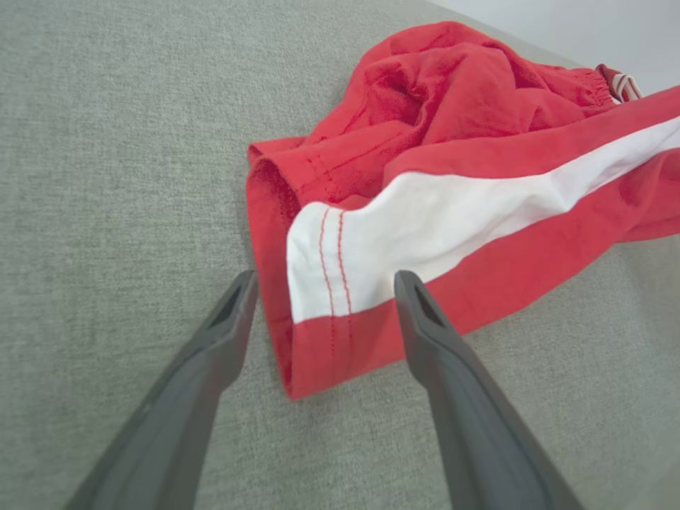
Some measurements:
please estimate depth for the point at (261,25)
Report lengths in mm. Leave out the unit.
182

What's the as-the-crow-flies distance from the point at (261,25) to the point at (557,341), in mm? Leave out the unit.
228

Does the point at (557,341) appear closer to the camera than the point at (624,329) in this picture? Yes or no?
yes

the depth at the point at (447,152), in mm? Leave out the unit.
123

